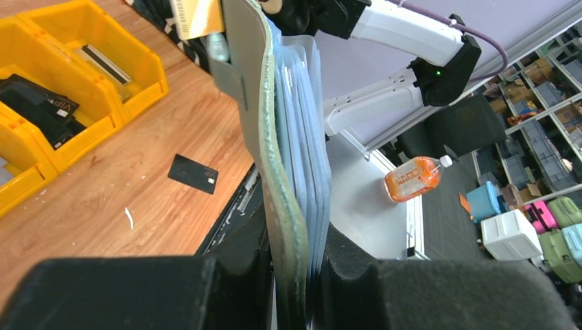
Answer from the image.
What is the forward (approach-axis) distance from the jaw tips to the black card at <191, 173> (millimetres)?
248 millimetres

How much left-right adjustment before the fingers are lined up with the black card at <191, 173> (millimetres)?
192 millimetres left

